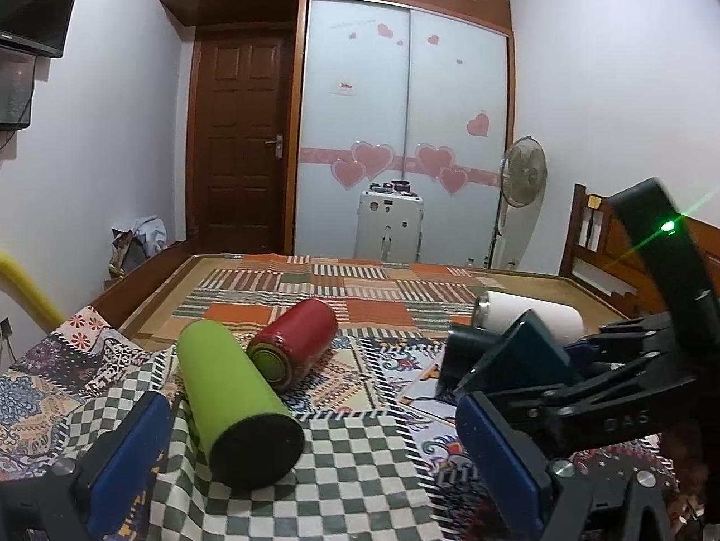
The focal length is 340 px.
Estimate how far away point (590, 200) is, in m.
1.29
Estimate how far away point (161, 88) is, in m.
2.04
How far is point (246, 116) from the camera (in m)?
2.51
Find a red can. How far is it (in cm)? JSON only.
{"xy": [287, 349], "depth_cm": 29.8}
